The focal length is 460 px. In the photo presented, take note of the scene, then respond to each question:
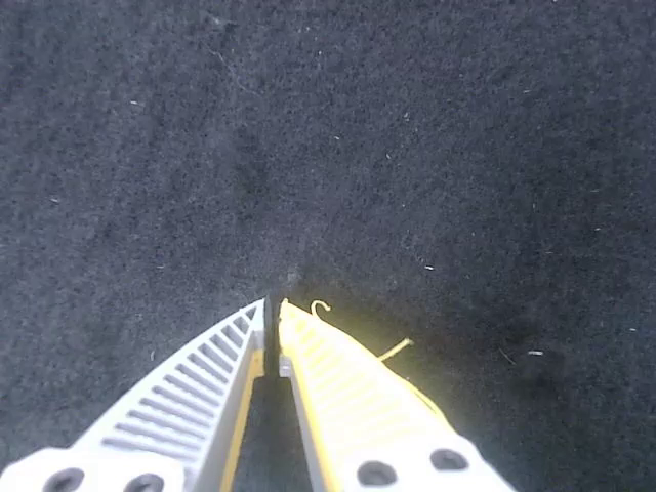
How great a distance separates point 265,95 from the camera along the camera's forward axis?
135 mm

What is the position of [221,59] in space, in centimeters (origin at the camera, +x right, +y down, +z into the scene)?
(-2.7, -5.1, 13.4)

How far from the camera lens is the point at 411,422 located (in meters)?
0.078

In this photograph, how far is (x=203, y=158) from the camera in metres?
0.133

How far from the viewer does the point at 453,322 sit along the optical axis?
135 millimetres

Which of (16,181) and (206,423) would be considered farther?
(16,181)

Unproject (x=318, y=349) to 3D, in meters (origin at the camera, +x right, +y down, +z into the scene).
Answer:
(0.000, 0.024, 0.102)

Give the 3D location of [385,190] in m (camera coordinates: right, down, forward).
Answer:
(0.020, -0.014, 0.135)

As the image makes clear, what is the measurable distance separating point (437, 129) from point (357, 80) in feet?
0.090

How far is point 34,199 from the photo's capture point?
0.130 meters

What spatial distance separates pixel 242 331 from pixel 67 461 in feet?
0.166

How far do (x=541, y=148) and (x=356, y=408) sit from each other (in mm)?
100

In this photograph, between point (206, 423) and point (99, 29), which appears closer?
point (206, 423)

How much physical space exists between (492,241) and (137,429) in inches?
4.14

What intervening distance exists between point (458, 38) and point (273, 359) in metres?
0.108

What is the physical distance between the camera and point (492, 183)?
13.8cm

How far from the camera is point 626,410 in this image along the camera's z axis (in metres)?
0.138

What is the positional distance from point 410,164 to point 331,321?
0.051 m

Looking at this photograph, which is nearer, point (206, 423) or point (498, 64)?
point (206, 423)

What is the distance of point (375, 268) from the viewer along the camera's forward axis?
13.4 centimetres

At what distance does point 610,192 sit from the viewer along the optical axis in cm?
14.1
